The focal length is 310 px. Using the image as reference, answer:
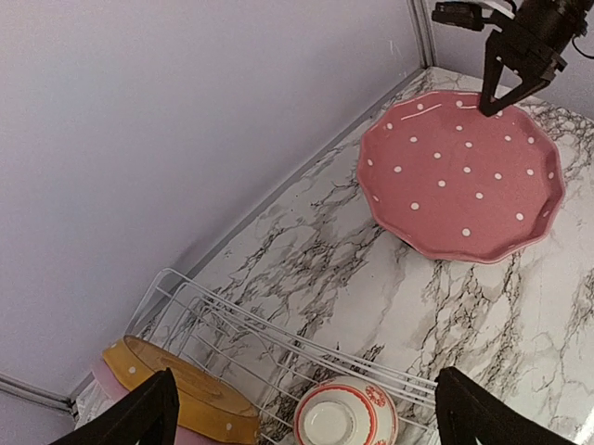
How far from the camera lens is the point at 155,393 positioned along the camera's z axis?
0.079m

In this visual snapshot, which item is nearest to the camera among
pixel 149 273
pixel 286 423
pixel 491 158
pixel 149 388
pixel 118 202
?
pixel 149 388

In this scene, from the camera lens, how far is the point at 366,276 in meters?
0.410

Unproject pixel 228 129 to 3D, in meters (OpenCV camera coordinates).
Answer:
(-0.120, -0.162, 0.483)

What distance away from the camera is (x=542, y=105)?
44.8 centimetres

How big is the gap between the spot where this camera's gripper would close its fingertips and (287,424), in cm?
28.1

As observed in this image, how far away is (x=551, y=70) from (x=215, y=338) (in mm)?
528

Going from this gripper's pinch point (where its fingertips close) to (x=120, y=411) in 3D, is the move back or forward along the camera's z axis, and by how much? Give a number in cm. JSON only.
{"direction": "back", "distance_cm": 2.9}

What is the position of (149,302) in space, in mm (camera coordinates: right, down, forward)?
(-293, 141, 541)

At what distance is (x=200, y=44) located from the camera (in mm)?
383

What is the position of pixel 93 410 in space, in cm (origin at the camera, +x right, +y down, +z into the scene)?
(-40.6, 35.1, 44.3)

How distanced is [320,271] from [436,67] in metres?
0.561

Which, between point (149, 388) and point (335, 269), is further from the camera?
point (335, 269)

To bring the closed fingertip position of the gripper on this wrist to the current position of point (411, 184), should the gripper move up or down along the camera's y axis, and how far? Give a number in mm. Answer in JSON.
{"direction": "up", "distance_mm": 94}

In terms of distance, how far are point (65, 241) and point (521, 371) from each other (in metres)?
0.640

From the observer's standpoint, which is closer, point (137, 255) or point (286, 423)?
point (286, 423)

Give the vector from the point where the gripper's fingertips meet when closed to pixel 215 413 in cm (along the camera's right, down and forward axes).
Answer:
(-7.5, 10.4, 13.6)

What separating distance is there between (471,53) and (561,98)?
0.732 ft

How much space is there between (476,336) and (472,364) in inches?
1.35

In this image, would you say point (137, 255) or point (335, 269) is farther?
point (137, 255)

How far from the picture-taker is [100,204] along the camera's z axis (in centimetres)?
40.8

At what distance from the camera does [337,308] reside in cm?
40.1

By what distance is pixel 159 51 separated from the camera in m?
0.356

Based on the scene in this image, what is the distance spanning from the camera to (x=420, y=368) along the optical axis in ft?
1.033

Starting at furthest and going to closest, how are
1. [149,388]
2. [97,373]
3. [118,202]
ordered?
[118,202] > [97,373] > [149,388]

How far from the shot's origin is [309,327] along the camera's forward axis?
1.309 feet

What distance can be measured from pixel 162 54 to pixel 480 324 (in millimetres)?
538
